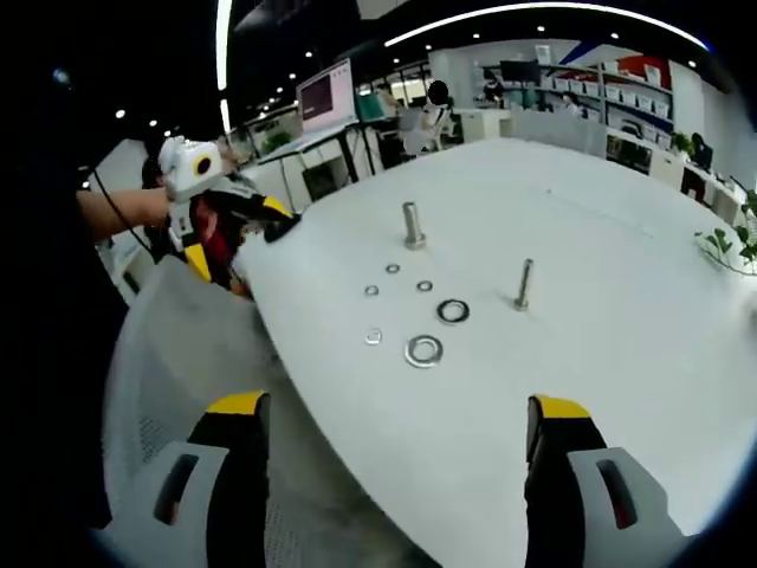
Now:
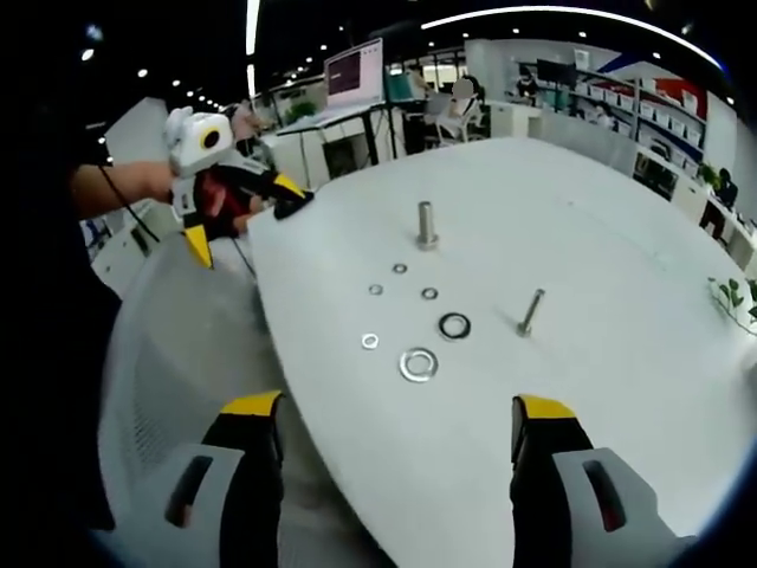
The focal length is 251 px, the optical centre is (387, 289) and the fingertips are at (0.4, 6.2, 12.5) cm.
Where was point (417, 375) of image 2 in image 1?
[423, 362]
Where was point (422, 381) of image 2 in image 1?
[429, 366]
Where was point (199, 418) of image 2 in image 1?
[192, 421]
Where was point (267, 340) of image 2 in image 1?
[270, 348]
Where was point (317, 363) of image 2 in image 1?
[322, 364]
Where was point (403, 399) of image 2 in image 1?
[411, 386]
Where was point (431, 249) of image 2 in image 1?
[420, 247]
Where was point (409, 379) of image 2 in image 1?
[416, 365]
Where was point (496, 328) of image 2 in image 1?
[492, 307]
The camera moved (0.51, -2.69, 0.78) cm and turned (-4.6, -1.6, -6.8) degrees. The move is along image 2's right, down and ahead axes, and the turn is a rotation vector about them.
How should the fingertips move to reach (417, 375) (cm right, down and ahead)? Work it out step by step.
Same point in image 1: (423, 362)
Lens distortion: too large to triangulate
Depth ≈ 22.2 cm
Right of the camera ≈ 2.8 cm
Down from the camera ≈ 8.0 cm
From the fingertips = (right, down, depth) - fingertips = (2.8, 8.0, 22.2) - (0.4, 6.2, 12.5) = (2.4, 1.8, 9.7) cm
Is that point where the fingertips would close? no
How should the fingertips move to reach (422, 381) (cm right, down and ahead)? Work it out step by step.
Same point in image 1: (429, 366)
Lens distortion: small
Without the rotation = (429, 366) rotated by (4.6, 1.6, 6.8) degrees = (427, 349)
Disparity in y = 349 - 381 = -32 px
Pixels from centre = 349 - 289 = 60 px
Depth = (focal length × move down - pixels from centre × move ahead) / disparity = (251 × (-2.69) - 60 × 0.78) / (-32) = (-675.19 - 46.8) / (-32) = -721.99 / (-32) = 22.6 cm
Right of the camera ≈ 3.4 cm
Down from the camera ≈ 8.8 cm
From the fingertips = (right, down, depth) - fingertips = (3.4, 8.8, 22.6) - (0.4, 6.2, 12.5) = (3.0, 2.6, 10.1) cm
Is that point where the fingertips would close? no
